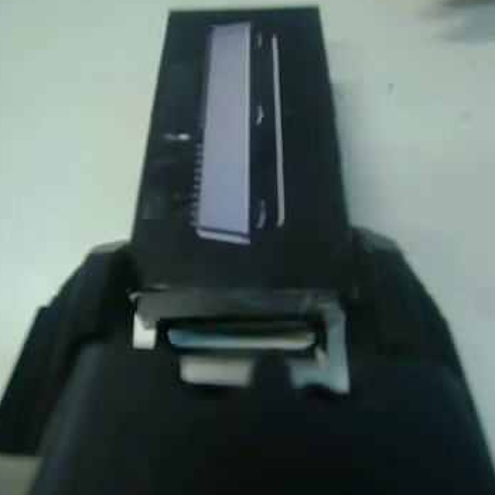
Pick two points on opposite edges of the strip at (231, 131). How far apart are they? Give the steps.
Real span ≈ 1.4 cm
Edges: (203, 130), (249, 132)
Apparent span = √((249 − 203)² + (132 − 130)²) = 46 px
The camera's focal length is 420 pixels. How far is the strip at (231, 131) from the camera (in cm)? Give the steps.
Depth = focal length × real span / apparent span = 420 × 1.4 / 46 = 12.8 cm
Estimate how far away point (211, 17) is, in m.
0.146
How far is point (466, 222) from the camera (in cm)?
15.2
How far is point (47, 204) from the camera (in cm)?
16.7
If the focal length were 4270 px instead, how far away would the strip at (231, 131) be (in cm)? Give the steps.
Depth = focal length × real span / apparent span = 4270 × 1.4 / 46 = 130.0 cm
